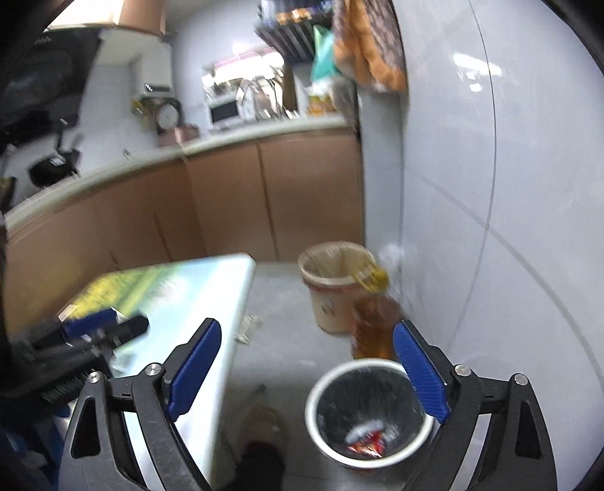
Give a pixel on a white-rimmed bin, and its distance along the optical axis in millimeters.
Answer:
[368,411], 495 millimeters

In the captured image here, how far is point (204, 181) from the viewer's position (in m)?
1.101

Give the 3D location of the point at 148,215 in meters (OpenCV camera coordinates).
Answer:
(-0.716, -0.190, 0.864)

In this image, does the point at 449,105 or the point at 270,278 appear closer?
the point at 449,105

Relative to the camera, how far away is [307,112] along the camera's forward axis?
128.5 centimetres

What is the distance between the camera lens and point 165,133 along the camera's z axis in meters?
1.315

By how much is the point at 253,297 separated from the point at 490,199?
1.101 meters

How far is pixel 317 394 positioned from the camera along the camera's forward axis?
411mm

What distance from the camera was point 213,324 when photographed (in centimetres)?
9.8

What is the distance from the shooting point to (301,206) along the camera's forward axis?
3.547 feet

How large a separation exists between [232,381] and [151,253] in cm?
66.0

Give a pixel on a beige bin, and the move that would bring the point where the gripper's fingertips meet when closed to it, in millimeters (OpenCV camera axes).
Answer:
(334, 285), offset (84, 52, 596)

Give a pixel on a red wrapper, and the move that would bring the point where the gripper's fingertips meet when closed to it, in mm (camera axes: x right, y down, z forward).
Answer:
(368,448), offset (145, 421, 277)

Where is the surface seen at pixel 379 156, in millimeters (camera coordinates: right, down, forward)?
(255, -358, 742)

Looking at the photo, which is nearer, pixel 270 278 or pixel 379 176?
pixel 379 176

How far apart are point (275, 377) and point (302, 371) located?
9.8cm

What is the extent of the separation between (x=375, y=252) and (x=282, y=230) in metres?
0.480

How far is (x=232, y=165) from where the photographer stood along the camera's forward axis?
40.88 inches

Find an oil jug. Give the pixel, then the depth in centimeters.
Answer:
(373, 325), 63.0 centimeters

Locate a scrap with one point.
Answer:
(247, 329)

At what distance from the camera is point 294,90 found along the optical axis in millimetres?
1266

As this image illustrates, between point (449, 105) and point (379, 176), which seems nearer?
point (449, 105)
